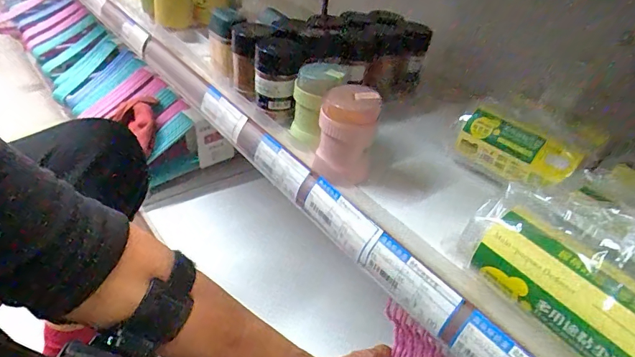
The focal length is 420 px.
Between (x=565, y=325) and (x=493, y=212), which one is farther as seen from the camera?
(x=493, y=212)

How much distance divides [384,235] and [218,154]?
1.874 feet

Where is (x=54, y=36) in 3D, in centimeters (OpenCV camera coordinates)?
(-79.5, -42.7, 127.2)

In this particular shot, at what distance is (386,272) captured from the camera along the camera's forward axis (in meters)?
0.347

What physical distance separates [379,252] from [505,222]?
105 millimetres

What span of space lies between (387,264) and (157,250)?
180 millimetres

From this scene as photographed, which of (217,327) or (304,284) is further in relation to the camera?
(304,284)

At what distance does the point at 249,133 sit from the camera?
0.480m

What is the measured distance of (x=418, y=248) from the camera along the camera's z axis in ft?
1.091

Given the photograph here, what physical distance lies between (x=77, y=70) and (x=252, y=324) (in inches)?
40.53

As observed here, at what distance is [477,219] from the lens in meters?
0.298

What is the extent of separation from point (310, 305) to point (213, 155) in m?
0.357

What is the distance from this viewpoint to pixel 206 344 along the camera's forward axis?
330 millimetres

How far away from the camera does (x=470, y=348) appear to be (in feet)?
0.972

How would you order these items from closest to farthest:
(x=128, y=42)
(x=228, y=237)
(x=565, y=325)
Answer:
(x=565, y=325) → (x=128, y=42) → (x=228, y=237)

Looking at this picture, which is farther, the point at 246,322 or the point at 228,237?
the point at 228,237

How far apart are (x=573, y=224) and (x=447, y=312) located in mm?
105

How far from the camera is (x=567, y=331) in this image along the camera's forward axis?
0.841 feet

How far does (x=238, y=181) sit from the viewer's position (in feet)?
2.745

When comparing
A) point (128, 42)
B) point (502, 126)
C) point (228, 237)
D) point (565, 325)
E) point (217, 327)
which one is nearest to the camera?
point (565, 325)

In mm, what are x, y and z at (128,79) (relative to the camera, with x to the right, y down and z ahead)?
(-463, -242, 1032)

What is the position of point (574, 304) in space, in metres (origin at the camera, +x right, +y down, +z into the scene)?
(0.151, 0.074, 0.250)

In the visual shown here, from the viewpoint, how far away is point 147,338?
0.305m
